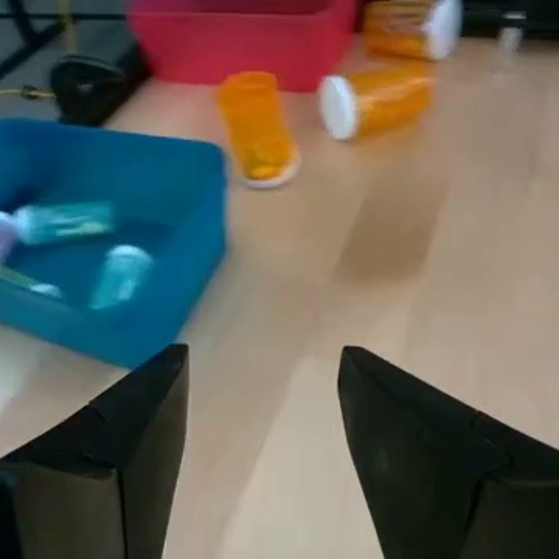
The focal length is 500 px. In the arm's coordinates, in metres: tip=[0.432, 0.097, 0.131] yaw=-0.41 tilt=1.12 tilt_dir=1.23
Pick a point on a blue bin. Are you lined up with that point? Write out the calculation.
Blue bin: pixel (55, 233)
Spot straight below the gripper: (291, 558)
Offset right in the picture: about -0.141 m
Offset up in the picture: about 0.201 m
Picture right, in the arm's axes = (cos(yaw), sin(yaw)) = (cos(-0.41), sin(-0.41)) = (0.917, -0.399)
Picture up, in the arm's axes = (-sin(yaw), cos(yaw)) = (0.399, 0.917)
Move = offset right * picture right + offset up * picture up = -0.141 * (0.917, -0.399) + 0.201 * (0.399, 0.917) = (-0.049, 0.241) m
Goal = tip + move = (0.432, 0.097) + (-0.049, 0.241) = (0.383, 0.338) m
Length of the move = sqrt((-0.049)^2 + 0.241^2) = 0.246 m
Lined up (within 0.02 m)? 0.246 >= 0.02, so no
